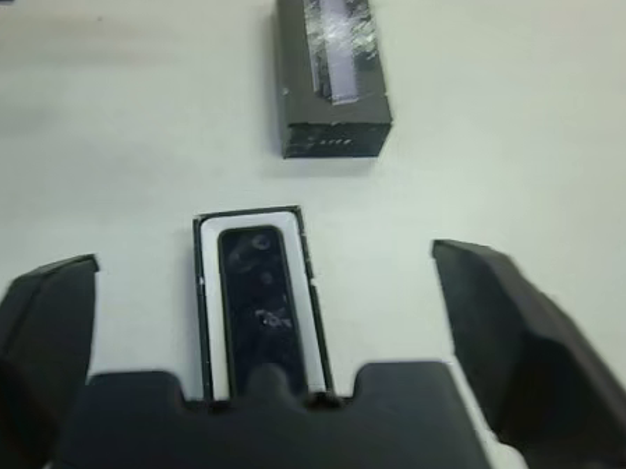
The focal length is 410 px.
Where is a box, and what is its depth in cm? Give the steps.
Location: (329, 77)
Edges: (277, 66), (380, 62)
Apparent size = sqrt((380 - 277)^2 + (66 - 62)^2) = 103 px
Actual size: about 5.4 cm
Depth = focal length * actual size / apparent size = 410 * 5.4 / 103 = 21.5 cm
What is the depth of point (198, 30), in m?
0.252
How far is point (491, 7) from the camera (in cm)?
28.1
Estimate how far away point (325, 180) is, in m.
0.218
